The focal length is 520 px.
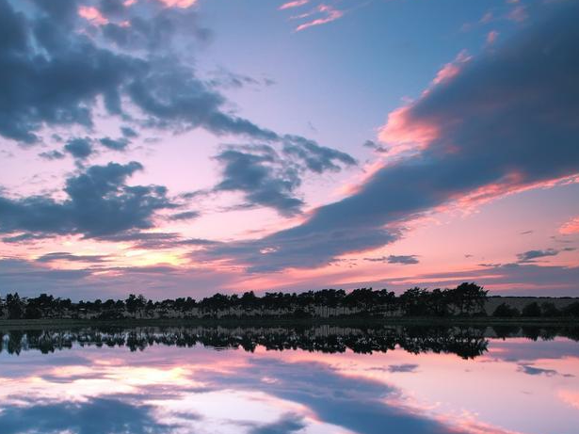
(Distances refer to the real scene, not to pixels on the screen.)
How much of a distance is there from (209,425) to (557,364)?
1540 inches

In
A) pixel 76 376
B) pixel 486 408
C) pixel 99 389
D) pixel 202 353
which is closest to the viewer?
pixel 486 408

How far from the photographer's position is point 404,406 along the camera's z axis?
31.1 meters

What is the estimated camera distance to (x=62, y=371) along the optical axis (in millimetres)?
49363

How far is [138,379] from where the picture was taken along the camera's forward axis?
42.8m

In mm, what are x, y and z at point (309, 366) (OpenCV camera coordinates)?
(1841, 15630, 52713)

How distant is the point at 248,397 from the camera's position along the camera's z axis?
33.7 meters

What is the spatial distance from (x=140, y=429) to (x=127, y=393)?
12.1 m

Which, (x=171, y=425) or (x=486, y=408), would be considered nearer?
(x=171, y=425)

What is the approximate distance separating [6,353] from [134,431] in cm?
5712

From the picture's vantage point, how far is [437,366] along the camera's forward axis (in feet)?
166

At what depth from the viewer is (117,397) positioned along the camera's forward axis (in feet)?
111

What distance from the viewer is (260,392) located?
36.3 metres

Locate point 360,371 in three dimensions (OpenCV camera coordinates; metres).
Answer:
(6.36, 14.52, 47.81)

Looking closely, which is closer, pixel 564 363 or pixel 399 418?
pixel 399 418

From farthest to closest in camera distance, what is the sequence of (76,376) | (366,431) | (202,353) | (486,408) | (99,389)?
(202,353)
(76,376)
(99,389)
(486,408)
(366,431)

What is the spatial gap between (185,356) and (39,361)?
58.3ft

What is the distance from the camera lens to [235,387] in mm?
38367

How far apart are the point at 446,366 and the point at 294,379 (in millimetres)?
16662

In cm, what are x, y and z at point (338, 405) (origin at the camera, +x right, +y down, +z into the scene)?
(288, 1165, 3133)

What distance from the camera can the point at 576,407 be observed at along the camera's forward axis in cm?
3040

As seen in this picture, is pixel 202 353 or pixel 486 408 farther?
pixel 202 353

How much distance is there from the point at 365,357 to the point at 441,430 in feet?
122
